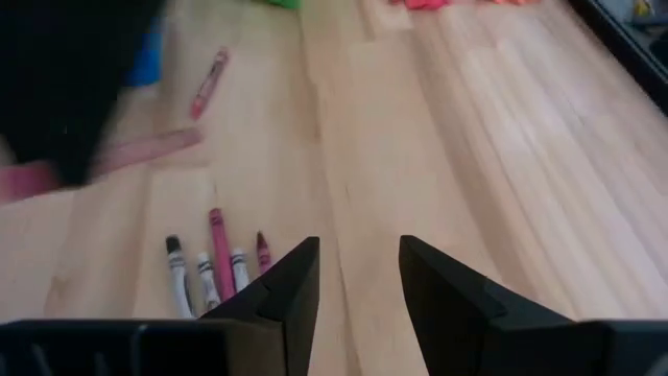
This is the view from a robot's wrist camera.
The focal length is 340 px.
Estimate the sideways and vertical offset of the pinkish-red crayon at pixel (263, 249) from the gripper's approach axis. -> 57mm to the left, then 63mm down
